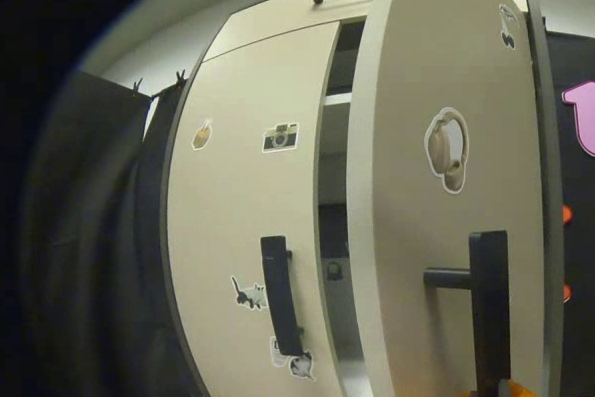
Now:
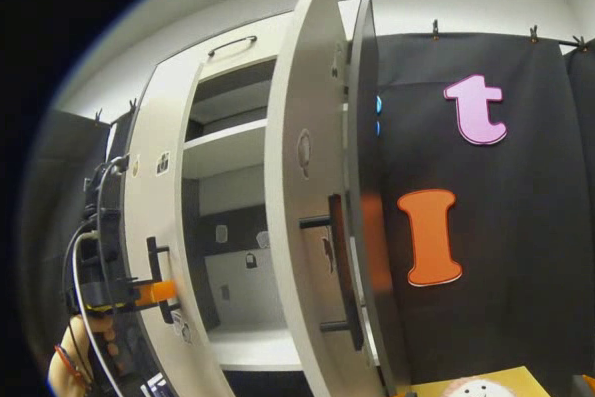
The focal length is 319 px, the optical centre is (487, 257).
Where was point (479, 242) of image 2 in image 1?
[592, 262]
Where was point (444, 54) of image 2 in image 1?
[556, 56]
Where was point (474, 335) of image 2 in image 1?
[574, 361]
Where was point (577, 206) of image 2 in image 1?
out of view
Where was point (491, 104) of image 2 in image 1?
out of view
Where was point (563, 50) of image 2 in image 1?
out of view
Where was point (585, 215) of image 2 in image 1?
out of view
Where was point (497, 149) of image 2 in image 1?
out of view
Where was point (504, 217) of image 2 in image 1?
out of view
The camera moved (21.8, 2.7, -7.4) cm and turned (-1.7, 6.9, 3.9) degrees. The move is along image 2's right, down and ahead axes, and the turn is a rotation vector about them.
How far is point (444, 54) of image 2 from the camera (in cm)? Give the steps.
In image 1: (556, 56)
Lens distortion: too large to triangulate
Depth ≈ 86.9 cm
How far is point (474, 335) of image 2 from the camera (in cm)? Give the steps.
In image 1: (574, 361)
Lens distortion: too large to triangulate
Depth ≈ 100.5 cm
